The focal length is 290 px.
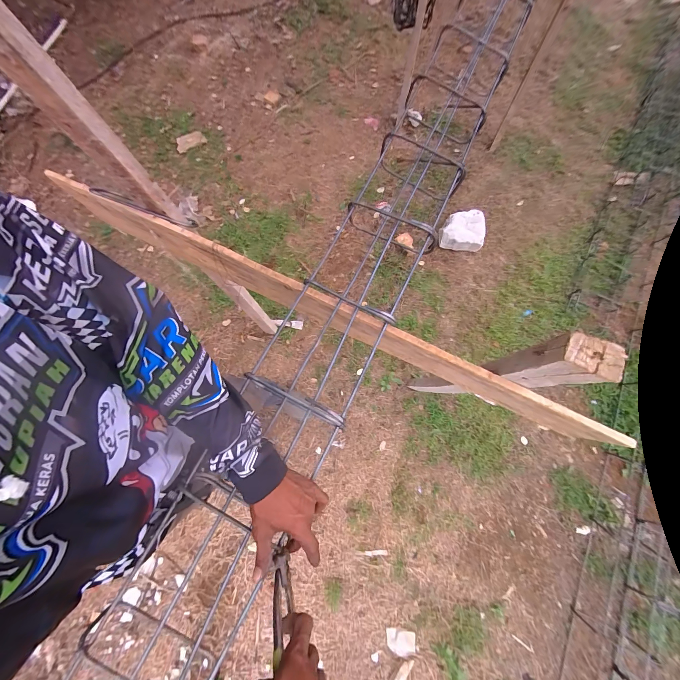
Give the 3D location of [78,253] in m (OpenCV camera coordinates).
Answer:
(-0.237, -0.078, 0.260)

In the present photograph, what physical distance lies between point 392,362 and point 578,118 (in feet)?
6.390

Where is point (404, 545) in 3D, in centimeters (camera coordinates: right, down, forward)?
(24.3, 77.9, 109.1)

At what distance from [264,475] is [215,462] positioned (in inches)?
2.55

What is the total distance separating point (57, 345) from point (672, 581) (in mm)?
1805

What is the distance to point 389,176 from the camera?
1568 millimetres

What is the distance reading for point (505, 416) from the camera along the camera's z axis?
1.230 metres

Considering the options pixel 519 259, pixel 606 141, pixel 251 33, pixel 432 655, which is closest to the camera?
pixel 432 655

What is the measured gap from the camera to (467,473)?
3.795 feet

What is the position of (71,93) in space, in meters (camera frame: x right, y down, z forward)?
(-0.364, -0.335, 0.391)

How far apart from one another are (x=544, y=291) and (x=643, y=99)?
1347 mm

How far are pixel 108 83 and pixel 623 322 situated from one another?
10.066 ft

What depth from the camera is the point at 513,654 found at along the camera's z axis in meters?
0.970

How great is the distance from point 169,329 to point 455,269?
1.406 metres

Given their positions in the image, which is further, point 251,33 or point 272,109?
point 251,33

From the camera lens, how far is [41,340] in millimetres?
208

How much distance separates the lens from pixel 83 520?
244mm

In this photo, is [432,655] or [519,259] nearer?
[432,655]

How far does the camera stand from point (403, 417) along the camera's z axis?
4.078ft

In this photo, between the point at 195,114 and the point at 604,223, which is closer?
the point at 604,223

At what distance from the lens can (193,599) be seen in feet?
3.451

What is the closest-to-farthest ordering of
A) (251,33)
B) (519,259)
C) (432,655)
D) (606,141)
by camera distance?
(432,655)
(519,259)
(606,141)
(251,33)

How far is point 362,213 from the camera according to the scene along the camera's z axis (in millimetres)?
1536
